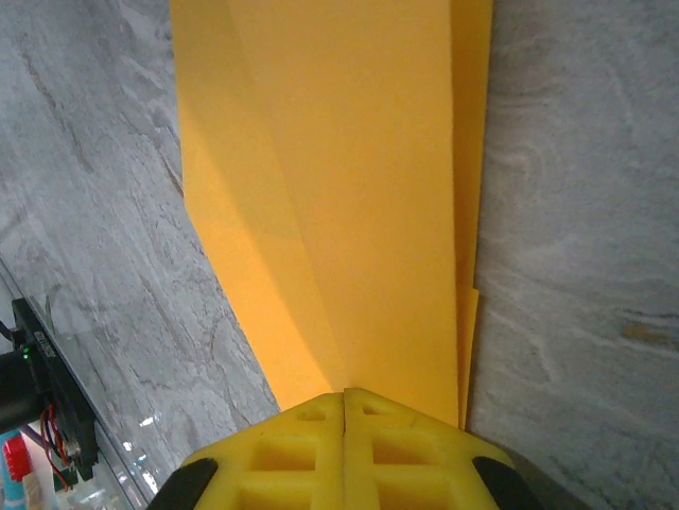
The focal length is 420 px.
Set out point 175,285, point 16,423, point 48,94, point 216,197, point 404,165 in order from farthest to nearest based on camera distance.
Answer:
point 16,423 > point 48,94 > point 175,285 > point 216,197 > point 404,165

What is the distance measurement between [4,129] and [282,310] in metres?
0.341

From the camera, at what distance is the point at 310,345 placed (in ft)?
0.331

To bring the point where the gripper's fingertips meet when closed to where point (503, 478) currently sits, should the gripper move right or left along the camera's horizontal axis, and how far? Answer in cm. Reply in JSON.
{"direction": "right", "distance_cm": 2.2}

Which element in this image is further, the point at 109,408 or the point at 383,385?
the point at 109,408

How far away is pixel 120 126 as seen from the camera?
158 mm

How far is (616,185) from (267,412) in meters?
0.106

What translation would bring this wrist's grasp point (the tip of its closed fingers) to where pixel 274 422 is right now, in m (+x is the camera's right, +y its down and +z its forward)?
(-0.013, -0.005, -0.017)

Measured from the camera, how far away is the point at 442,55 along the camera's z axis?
6.1 cm

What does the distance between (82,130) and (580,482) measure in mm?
223

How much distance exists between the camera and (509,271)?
0.064 meters

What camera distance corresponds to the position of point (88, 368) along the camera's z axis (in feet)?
0.897

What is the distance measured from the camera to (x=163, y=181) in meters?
0.141

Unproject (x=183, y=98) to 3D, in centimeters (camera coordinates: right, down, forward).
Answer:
(-4.6, -4.6, 12.1)

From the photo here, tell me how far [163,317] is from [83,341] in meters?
0.147

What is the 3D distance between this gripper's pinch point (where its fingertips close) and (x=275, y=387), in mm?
30

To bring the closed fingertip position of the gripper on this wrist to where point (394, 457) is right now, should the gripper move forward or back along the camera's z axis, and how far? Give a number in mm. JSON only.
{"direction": "back", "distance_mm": 21}

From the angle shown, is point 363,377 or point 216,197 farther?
point 216,197

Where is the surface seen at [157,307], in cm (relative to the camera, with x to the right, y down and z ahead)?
(-7.4, 2.1, 16.7)

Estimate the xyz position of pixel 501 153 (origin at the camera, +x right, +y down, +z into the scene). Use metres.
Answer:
(0.024, -0.015, 0.061)

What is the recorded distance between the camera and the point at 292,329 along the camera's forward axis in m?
0.105

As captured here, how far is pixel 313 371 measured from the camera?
102mm

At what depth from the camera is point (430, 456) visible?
70 millimetres

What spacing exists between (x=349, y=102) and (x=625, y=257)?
0.164ft

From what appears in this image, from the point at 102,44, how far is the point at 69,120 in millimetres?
64

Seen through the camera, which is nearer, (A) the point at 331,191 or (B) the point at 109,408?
(A) the point at 331,191

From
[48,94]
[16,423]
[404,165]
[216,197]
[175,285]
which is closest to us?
[404,165]
